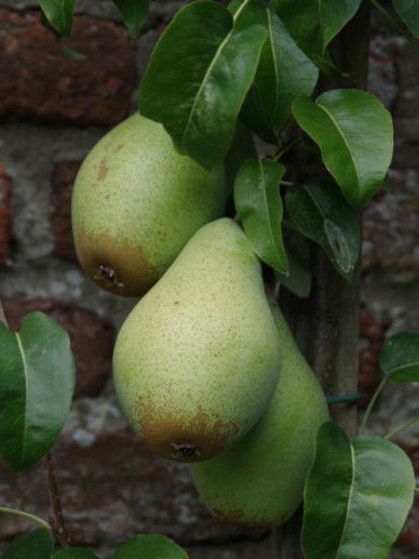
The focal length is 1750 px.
Depth to the ripe pear at (200, 349), please. Tell me briefly.
Looks like 800 mm.
What's the end-to-end length of the ripe pear at (200, 349)? Answer in a sentence.
I'd say 114 mm.
Tell me how wide the ripe pear at (200, 349) is. Answer in a sentence.
I'd estimate 75 mm.
